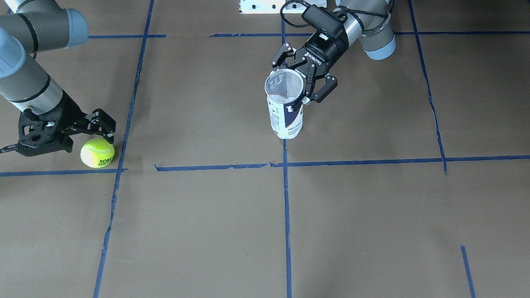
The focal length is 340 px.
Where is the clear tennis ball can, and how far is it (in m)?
(284, 86), 0.739 m
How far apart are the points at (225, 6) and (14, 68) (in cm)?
60.0
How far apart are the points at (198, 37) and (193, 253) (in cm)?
59.0
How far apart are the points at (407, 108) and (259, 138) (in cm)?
40.7
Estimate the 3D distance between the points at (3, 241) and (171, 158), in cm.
37.8
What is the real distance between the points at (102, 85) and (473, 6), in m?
1.12
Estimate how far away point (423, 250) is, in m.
0.77
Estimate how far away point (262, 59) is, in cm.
95.9
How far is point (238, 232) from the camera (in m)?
0.77
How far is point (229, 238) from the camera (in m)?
0.76
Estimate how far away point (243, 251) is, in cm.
75.1
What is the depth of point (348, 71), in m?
0.96
